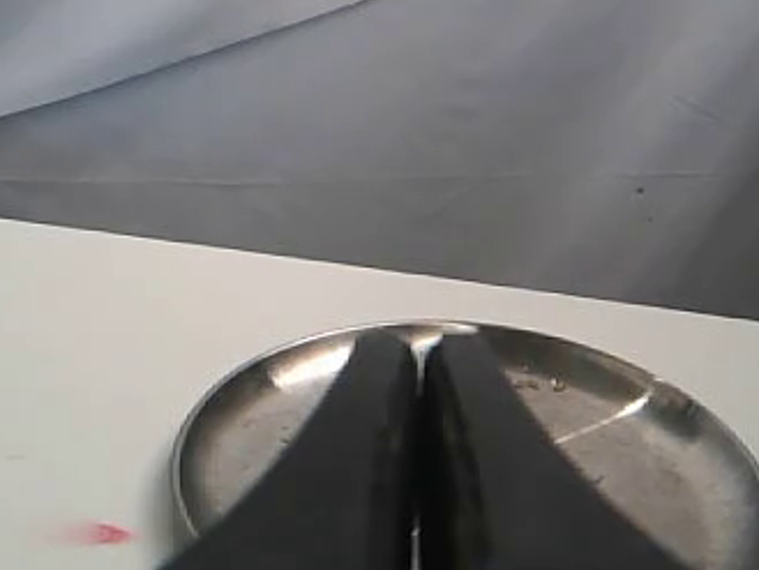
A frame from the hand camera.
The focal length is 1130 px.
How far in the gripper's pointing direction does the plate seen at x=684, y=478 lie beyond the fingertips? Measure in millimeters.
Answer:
Looks like 336 mm.
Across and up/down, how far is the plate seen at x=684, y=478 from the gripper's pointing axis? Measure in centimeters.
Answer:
Move the gripper 13.0 cm to the right and 24.6 cm down.
